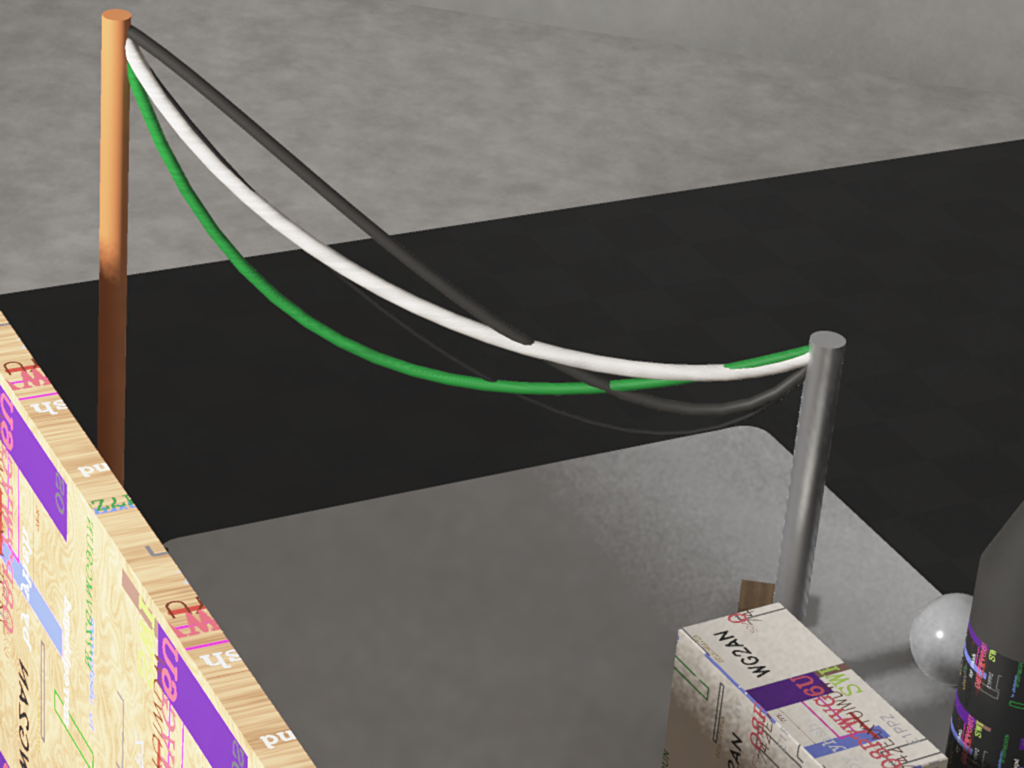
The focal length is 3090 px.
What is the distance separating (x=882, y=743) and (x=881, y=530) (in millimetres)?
401

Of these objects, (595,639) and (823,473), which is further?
(595,639)

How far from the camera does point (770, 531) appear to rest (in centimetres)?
203.8

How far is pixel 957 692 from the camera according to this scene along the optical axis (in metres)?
1.710

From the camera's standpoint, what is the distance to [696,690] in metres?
1.748

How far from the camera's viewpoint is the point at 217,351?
7.213ft

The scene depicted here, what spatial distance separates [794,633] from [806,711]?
0.076 metres

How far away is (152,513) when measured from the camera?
200.6cm

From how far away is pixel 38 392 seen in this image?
1523 millimetres

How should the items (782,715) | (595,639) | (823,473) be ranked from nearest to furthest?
(782,715), (823,473), (595,639)

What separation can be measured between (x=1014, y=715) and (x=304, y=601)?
0.476m

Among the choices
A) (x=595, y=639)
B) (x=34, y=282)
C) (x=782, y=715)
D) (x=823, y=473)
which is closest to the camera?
(x=782, y=715)

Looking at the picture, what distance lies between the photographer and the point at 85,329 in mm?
2212

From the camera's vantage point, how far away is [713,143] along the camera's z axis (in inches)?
179.24

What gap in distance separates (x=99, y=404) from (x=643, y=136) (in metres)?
2.774

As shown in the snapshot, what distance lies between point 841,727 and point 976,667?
3.17 inches

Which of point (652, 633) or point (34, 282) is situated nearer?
point (652, 633)

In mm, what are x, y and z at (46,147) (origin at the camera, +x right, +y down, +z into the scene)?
(-659, -335, 4370)

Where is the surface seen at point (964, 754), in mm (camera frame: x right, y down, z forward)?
(250, 205, 1706)

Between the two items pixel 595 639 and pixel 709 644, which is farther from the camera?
pixel 595 639

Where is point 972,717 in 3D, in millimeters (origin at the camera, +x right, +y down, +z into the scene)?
(252, 183, 1693)

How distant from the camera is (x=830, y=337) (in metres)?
1.761

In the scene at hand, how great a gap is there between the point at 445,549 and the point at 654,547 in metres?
0.137
